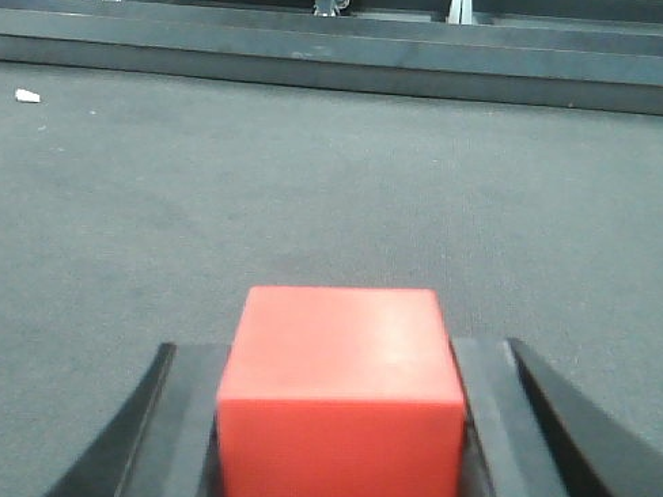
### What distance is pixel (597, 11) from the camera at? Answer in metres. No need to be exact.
1.52 m

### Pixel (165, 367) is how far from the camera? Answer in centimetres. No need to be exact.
10 cm

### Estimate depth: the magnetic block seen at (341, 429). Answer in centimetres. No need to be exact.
9 cm

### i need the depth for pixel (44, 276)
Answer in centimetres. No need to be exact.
53 cm

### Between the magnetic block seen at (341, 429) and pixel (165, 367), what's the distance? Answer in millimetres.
29 mm

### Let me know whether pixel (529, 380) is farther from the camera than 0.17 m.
no

